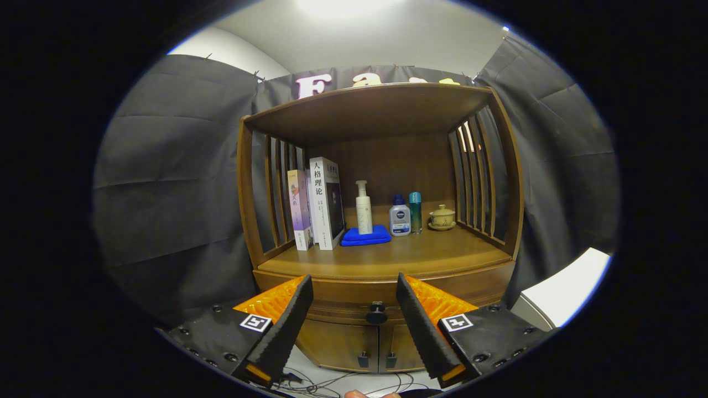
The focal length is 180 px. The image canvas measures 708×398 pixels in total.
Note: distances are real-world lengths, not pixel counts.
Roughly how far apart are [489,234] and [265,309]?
0.450 meters

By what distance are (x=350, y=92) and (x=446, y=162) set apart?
43.5cm

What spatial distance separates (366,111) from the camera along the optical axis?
1.188 ft

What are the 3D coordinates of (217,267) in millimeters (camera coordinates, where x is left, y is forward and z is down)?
(696, 644, 349)

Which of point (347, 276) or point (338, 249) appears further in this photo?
point (338, 249)

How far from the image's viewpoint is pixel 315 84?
42.64 inches

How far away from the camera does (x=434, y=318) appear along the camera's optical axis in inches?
3.00

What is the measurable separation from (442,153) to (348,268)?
520 mm

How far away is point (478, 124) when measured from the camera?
326 mm

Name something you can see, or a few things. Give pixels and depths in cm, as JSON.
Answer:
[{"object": "saucer", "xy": [442, 228], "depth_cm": 49.2}, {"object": "thin teal bottle", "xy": [415, 211], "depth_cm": 50.7}, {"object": "tall white pump bottle", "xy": [363, 207], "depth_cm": 51.8}, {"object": "brown wooden cabinet", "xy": [381, 276], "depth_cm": 28.4}, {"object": "folded blue cloth", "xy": [370, 239], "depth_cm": 46.4}]

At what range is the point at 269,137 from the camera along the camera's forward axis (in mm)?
427

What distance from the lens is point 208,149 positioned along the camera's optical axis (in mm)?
682

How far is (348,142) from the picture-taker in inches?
24.12

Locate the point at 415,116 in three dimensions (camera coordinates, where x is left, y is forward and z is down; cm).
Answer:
(-14.5, 39.0, -26.1)

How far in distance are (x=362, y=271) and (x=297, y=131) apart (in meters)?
0.437

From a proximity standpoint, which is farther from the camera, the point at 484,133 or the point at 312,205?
the point at 312,205

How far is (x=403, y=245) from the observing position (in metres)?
0.428

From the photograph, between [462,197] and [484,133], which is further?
[462,197]
